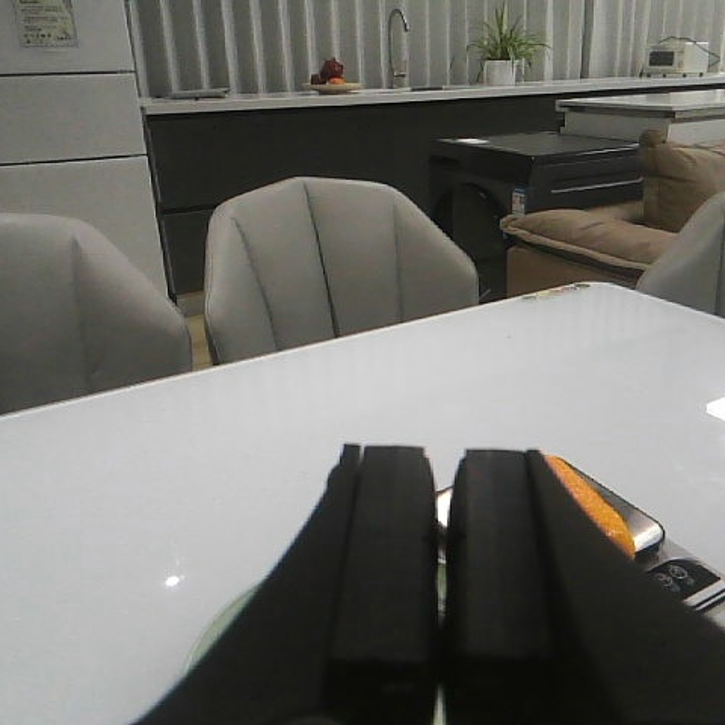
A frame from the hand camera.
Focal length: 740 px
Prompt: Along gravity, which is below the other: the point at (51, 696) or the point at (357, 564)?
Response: the point at (51, 696)

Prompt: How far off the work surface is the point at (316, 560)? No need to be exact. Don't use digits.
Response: three hundred four millimetres

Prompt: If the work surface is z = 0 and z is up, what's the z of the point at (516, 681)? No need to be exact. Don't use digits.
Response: two hundred ninety-seven millimetres

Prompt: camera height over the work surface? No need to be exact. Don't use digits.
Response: three hundred fifty-nine millimetres

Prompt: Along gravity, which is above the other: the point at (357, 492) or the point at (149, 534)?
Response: the point at (357, 492)

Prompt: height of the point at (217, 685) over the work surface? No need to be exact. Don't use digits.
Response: three hundred six millimetres

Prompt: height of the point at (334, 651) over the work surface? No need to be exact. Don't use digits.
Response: three hundred five millimetres

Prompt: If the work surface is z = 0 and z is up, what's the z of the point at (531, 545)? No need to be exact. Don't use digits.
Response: three hundred one millimetres

